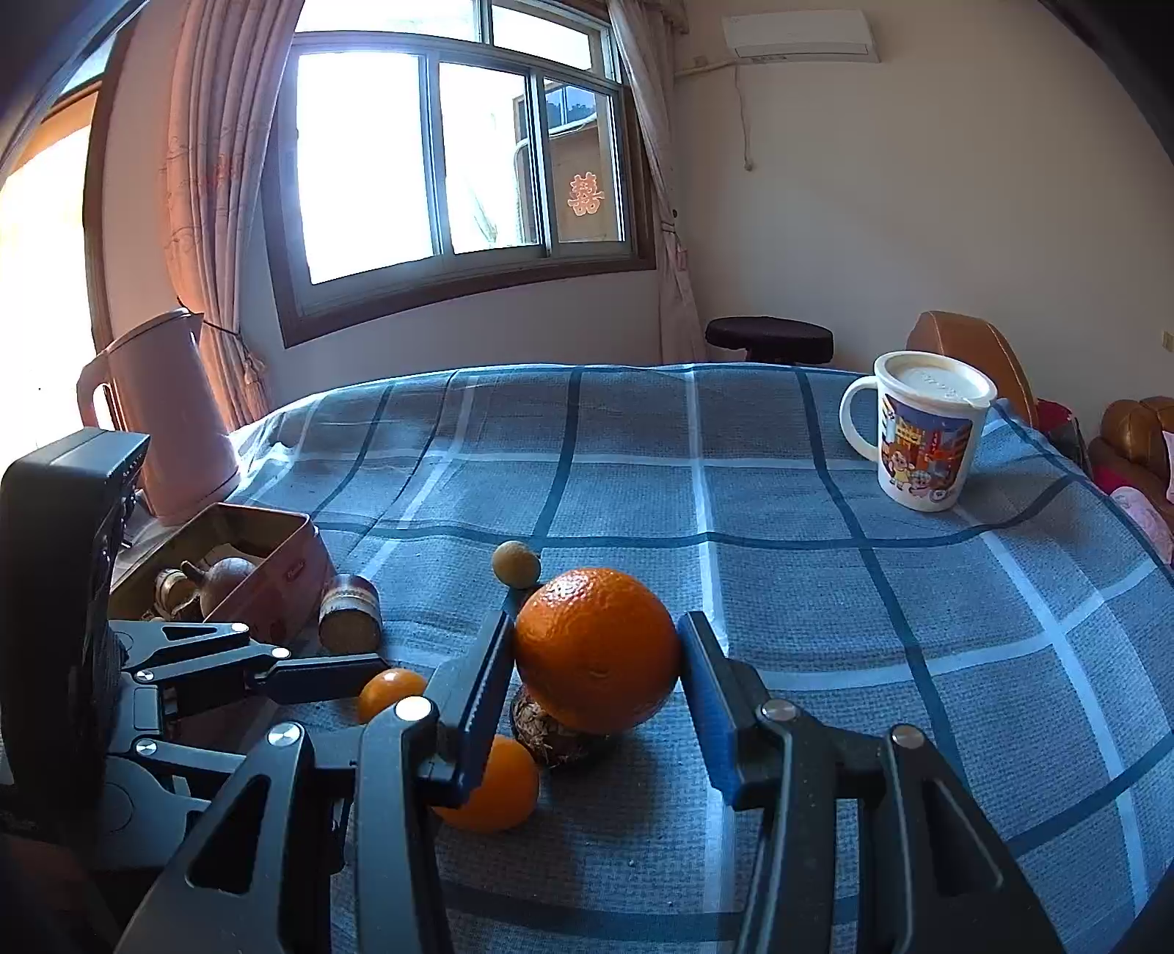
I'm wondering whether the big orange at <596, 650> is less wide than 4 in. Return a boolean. true
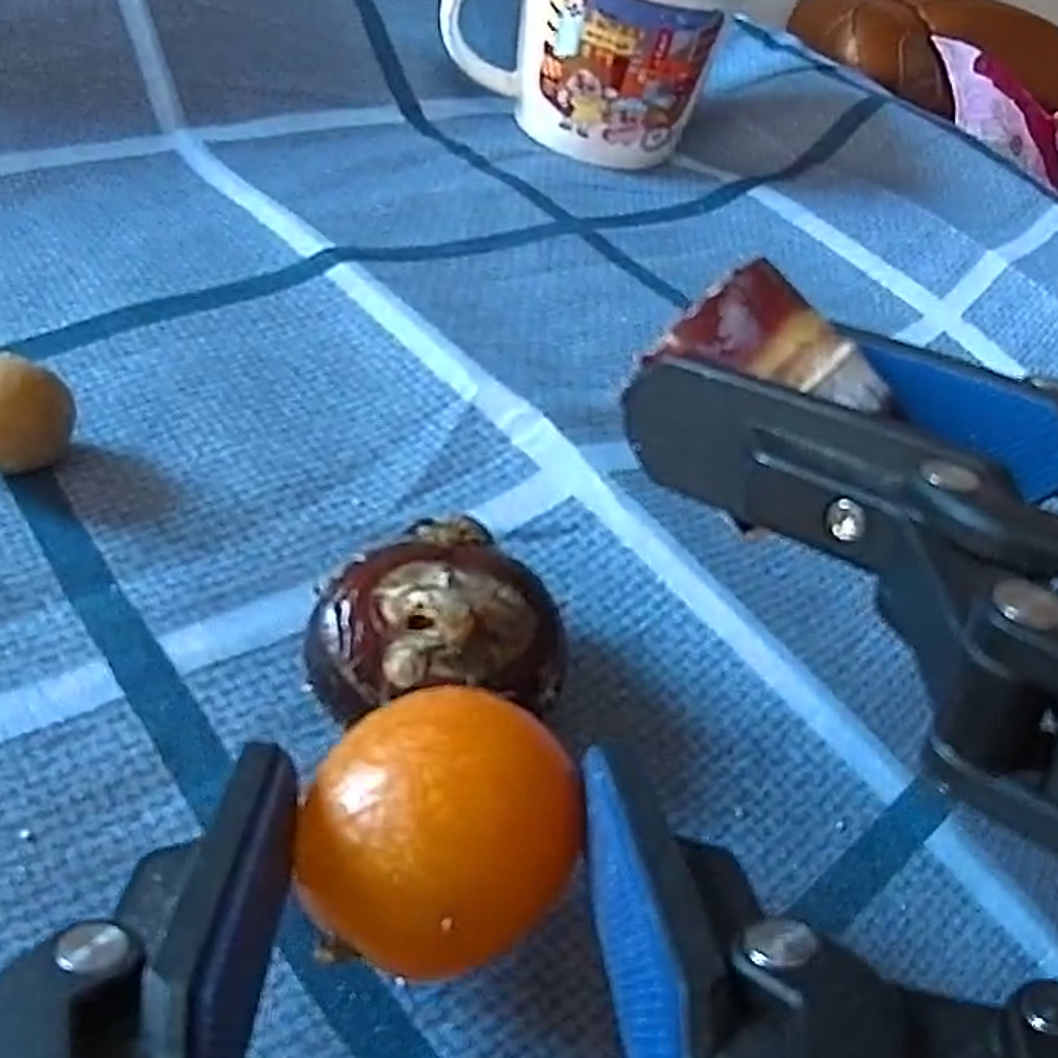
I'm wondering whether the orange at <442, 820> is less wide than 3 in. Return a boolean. true
